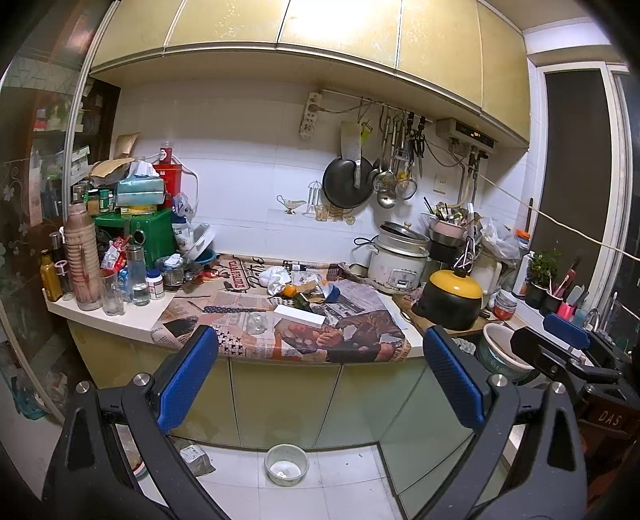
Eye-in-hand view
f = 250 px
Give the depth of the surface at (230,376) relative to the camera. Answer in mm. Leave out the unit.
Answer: 640
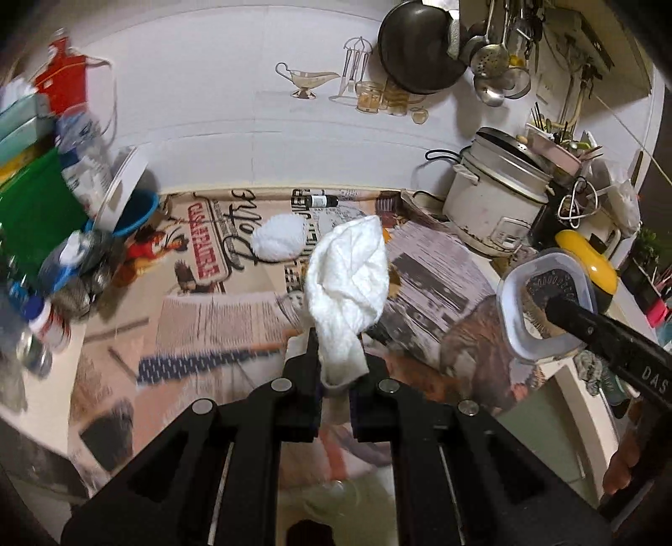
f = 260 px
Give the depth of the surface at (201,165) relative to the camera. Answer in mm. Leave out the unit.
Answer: 477
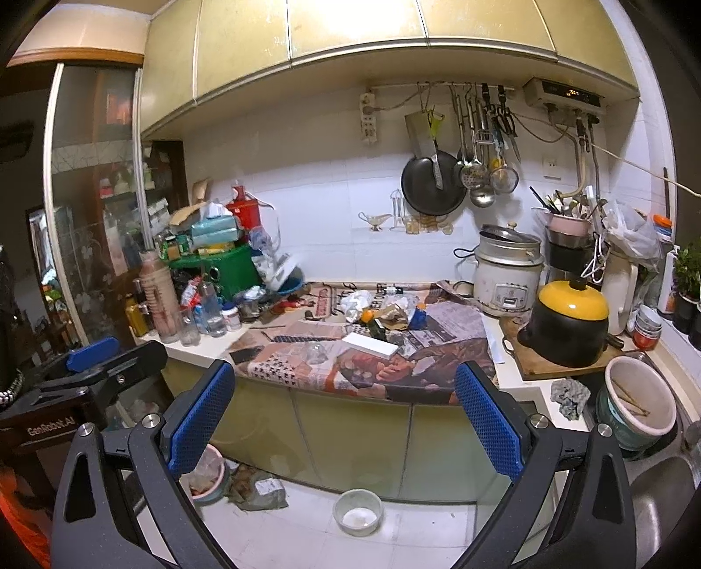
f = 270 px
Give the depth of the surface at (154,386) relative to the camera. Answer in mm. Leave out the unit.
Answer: 1016
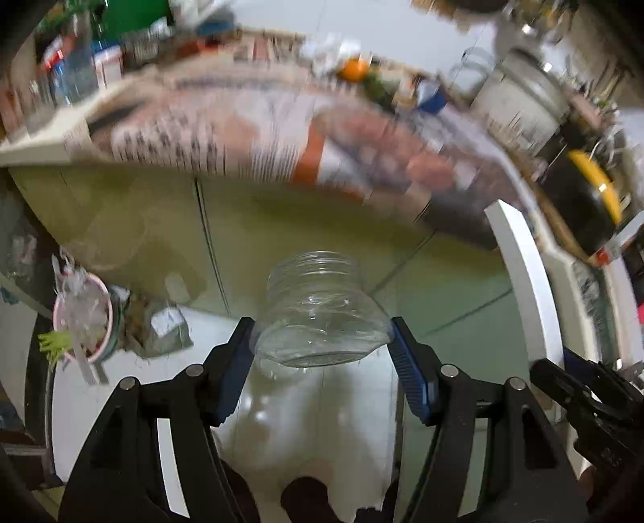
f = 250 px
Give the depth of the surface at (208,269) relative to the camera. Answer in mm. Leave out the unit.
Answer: 483
